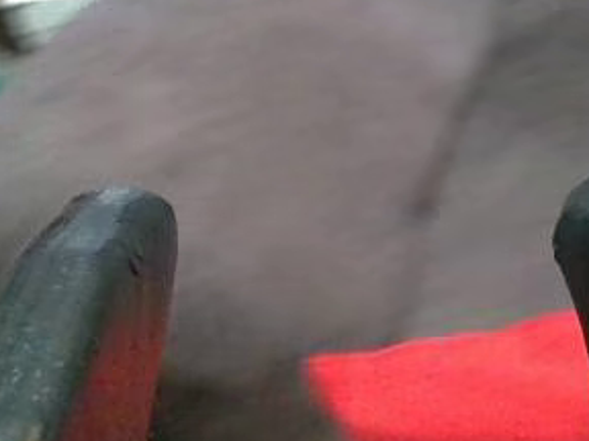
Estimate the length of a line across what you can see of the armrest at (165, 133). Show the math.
Actual size ≈ 24.4 cm
Endpoints: (9, 86), (421, 212)
Size in the image = √((421 − 9)² + (212 − 86)²) = 431 px
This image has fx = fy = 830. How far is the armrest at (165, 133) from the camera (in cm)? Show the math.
Distance from the camera = focal length × actual size / size in the image = 830 × 24.4 / 431 = 47.0 cm
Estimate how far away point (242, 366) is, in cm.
38.1
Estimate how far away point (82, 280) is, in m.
0.07
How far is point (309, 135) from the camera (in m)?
0.44
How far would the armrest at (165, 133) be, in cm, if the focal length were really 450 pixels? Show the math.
Distance from the camera = focal length × actual size / size in the image = 450 × 24.4 / 431 = 25.5 cm
